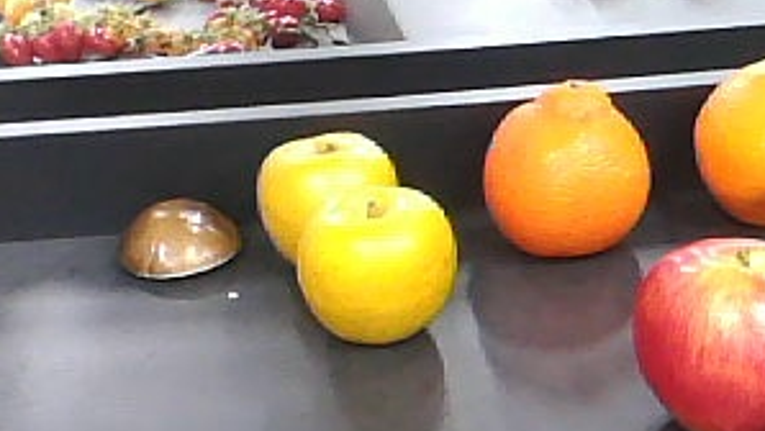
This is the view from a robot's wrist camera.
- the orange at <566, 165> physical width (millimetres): 92
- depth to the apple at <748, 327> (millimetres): 520
